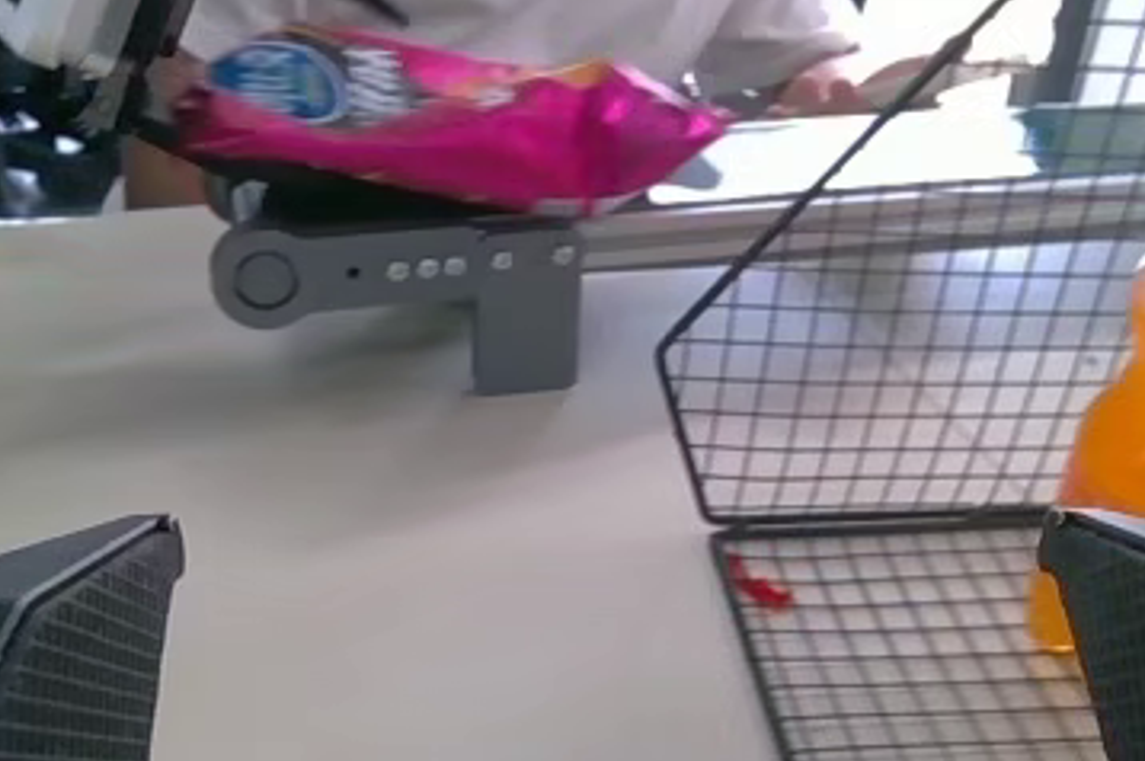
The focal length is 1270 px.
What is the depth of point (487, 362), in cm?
49.5
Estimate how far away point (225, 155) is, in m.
0.44
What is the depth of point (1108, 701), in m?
0.09
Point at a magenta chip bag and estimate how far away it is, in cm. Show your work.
Pixel: (359, 103)
Edges: (192, 92), (696, 154)
Size in the image = √((696 − 192)² + (154 − 92)²) = 508 px
Physical size ≈ 18.1 cm
Depth = focal length × physical size / size in the image = 1270 × 18.1 / 508 = 45.2 cm
